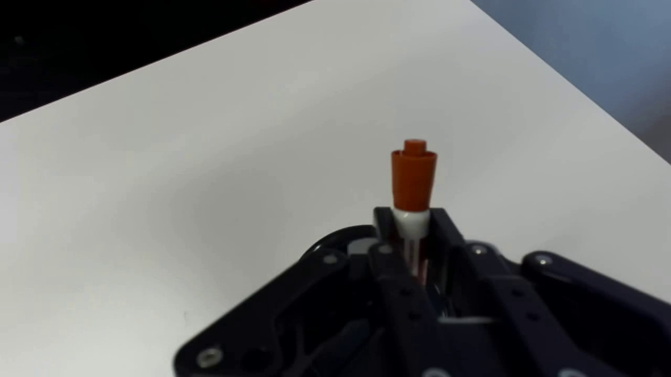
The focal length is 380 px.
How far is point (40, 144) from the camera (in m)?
0.359
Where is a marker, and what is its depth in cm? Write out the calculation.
Pixel: (413, 160)
Edge pixels: (392, 209), (429, 212)
Span in pixels = √((429 - 392)² + (212 - 209)²) = 37 px
Physical span ≈ 1.5 cm
Distance = focal length × physical span / span in pixels = 380 × 1.5 / 37 = 15.4 cm
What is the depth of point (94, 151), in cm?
35.8
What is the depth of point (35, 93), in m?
1.142
